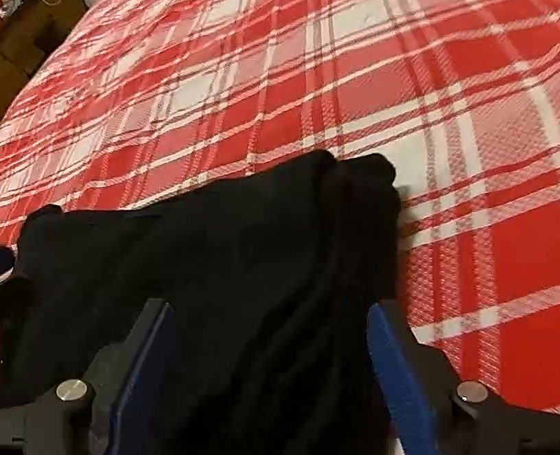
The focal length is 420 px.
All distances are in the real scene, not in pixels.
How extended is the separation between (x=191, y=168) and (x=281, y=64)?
0.353 ft

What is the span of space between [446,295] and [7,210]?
51.0cm

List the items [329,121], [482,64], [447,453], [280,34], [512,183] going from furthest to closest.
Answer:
[280,34], [329,121], [482,64], [512,183], [447,453]

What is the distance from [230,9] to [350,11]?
199 mm

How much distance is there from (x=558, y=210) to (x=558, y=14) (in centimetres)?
13.6

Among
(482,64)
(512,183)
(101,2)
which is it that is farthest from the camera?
(101,2)

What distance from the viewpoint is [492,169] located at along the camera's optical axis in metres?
0.168

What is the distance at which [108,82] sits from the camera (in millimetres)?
514

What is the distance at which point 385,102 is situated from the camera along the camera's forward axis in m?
0.224

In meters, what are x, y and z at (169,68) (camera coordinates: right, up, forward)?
(-0.121, 0.172, 0.425)

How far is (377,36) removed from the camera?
0.263 m

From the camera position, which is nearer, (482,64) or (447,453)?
(447,453)

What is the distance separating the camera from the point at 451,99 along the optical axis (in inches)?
7.89

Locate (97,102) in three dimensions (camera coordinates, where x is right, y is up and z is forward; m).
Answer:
(-0.235, 0.158, 0.488)

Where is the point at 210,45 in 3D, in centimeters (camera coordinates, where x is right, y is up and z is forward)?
(-7.2, 18.9, 40.6)

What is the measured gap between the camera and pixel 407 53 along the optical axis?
0.236m

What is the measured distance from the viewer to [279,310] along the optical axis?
0.166 meters

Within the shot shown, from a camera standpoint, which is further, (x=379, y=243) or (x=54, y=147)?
(x=54, y=147)

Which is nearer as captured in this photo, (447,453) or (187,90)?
(447,453)

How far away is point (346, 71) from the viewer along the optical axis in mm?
259

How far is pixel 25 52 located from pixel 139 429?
7.474 feet

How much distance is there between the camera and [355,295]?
16.2 centimetres

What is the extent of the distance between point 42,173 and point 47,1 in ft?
6.967
